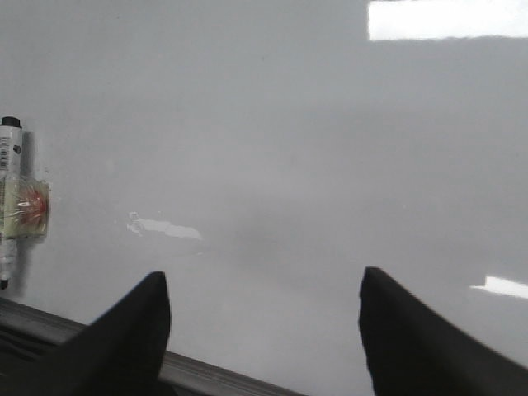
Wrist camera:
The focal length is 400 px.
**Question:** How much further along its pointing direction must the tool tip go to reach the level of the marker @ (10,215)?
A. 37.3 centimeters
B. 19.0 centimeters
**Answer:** B

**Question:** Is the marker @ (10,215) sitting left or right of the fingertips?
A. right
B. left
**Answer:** B

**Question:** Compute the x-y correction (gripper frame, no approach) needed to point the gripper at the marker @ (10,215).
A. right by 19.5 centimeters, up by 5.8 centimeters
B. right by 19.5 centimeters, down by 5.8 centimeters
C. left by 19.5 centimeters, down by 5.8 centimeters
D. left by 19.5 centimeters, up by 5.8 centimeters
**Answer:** C

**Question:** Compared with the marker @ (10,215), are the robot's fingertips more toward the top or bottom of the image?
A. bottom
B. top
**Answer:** A

